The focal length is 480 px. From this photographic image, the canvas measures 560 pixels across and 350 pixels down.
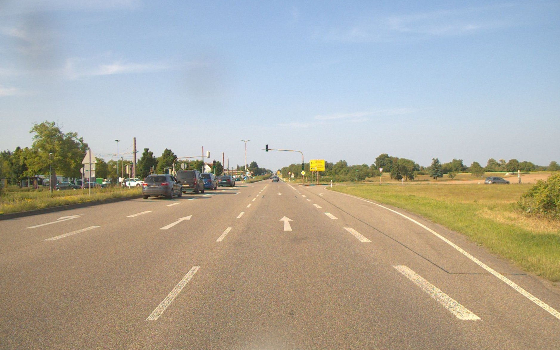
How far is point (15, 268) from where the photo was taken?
774 cm

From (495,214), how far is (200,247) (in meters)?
12.2

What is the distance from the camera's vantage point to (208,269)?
7.69m

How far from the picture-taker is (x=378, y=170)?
79269 mm

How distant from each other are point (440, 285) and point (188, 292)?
134 inches

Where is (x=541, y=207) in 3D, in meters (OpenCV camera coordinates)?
(9.47, 1.11, 17.28)

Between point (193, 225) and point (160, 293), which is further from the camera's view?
point (193, 225)

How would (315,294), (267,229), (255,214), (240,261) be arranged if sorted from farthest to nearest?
(255,214) > (267,229) > (240,261) > (315,294)

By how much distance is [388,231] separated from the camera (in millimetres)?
12998

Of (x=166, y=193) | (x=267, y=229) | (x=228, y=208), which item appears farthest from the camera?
(x=166, y=193)

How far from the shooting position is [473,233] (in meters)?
12.6

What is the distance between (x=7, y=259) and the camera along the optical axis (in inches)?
331

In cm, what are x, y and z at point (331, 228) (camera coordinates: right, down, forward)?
(146, 147, 1371)

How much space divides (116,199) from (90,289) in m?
21.7

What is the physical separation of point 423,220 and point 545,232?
5.15 meters

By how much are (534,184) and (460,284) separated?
12.2 m

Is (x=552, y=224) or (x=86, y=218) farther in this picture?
(x=86, y=218)

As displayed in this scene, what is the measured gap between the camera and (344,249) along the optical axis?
9.89 m

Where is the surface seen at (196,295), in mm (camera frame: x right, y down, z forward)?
(-1037, 1421, 6000)

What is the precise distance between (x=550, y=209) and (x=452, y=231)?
5666mm

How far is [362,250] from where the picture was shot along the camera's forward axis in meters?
9.71

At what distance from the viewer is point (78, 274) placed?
7320 mm

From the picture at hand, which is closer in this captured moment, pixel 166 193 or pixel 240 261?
pixel 240 261
